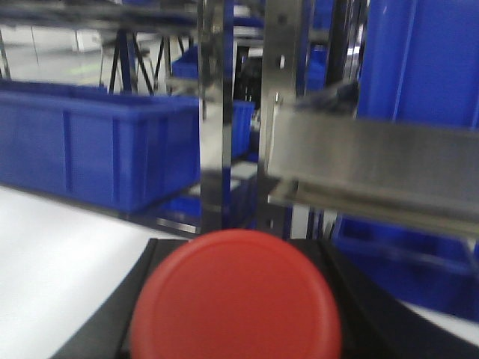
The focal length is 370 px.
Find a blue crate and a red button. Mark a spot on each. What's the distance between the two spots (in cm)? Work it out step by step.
Blue crate: pixel (114, 151), depth: about 59.4 cm
Red button: pixel (236, 295), depth: about 7.7 cm
Difference in the image plane: about 20.4 cm
Depth difference = 59.4 - 7.7 = 51.7 cm
Straight-line distance = sqrt(difference in the image plane^2 + depth difference^2) = sqrt(20.4^2 + 51.7^2) = 55.6 cm
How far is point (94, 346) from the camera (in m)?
0.070
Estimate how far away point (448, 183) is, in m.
0.341
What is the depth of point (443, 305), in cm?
87.5
